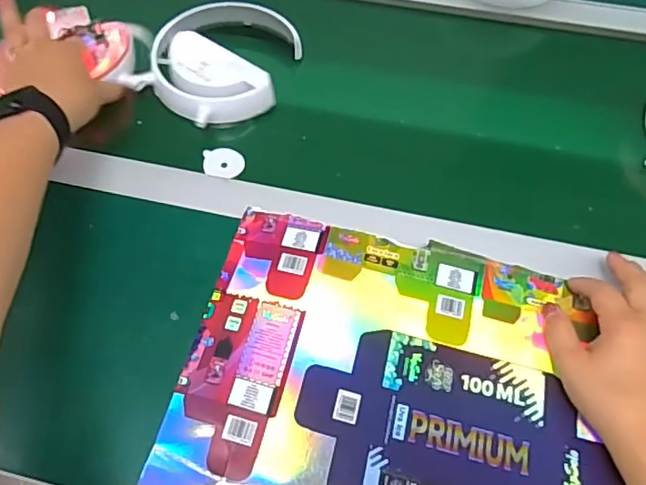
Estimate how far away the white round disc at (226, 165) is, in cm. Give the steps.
Edge pixels: (202, 163), (245, 163)
Real size ≈ 4.3 cm
Size in the image = 245 − 202 = 43 px
Focal length ≈ 560 px
Distance from the camera = focal length × real size ÷ size in the image = 560 × 4.3 ÷ 43 = 56.0 cm
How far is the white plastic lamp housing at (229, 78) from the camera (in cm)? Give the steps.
Edge pixels: (149, 56), (303, 56)
Real size ≈ 16.4 cm
Size in the image = 303 − 149 = 154 px
Distance from the camera = focal length × real size ÷ size in the image = 560 × 16.4 ÷ 154 = 59.6 cm
